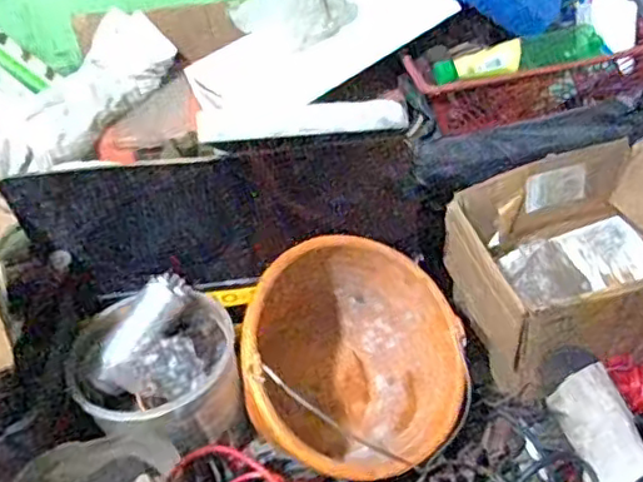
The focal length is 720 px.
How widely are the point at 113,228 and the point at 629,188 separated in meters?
0.645

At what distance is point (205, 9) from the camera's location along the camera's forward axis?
99.2 cm

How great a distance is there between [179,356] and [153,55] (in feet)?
1.390

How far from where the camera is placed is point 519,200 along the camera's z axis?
0.902 metres

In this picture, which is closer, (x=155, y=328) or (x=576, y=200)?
(x=155, y=328)

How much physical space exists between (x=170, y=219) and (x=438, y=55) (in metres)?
0.411

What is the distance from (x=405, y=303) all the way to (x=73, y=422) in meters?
0.370

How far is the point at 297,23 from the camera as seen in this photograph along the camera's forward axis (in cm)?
86.7

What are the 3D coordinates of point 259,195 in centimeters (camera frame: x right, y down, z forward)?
(-6.8, -5.2, 82.0)

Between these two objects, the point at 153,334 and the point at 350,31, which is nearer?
the point at 153,334

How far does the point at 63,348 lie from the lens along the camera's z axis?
2.605 ft

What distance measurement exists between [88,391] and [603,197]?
0.669 metres

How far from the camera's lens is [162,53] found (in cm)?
98.9

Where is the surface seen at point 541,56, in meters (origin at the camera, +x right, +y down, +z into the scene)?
(0.290, -0.244, 0.908)

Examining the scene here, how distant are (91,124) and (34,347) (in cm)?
28.1

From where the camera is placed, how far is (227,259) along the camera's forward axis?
2.751 ft

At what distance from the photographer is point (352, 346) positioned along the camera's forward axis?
36.24 inches

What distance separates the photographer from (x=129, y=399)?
789 mm

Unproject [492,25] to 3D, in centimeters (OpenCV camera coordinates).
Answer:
(22.4, -28.3, 90.7)

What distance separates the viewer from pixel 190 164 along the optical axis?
2.649 ft

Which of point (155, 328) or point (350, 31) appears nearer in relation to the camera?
point (155, 328)
